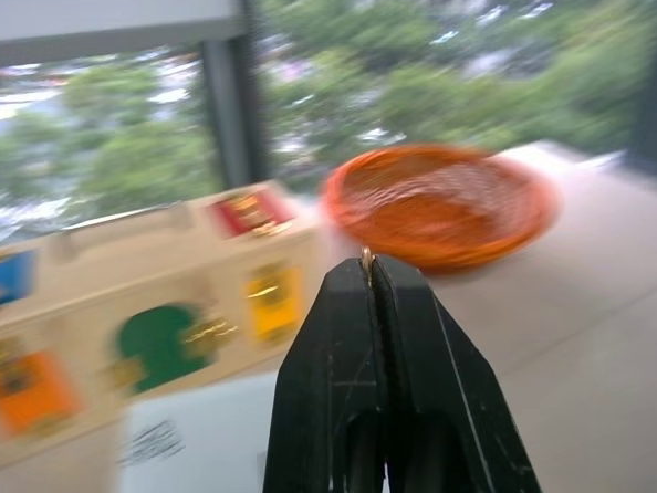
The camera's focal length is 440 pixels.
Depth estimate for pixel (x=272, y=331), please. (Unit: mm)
Approx. 365 mm

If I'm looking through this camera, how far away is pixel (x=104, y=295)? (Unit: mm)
Approx. 291 mm

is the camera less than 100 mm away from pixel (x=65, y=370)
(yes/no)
No

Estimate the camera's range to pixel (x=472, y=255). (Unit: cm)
Approx. 43.0 cm

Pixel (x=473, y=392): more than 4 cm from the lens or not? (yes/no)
Yes

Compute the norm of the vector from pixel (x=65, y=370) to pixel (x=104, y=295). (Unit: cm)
Approx. 6.1 cm

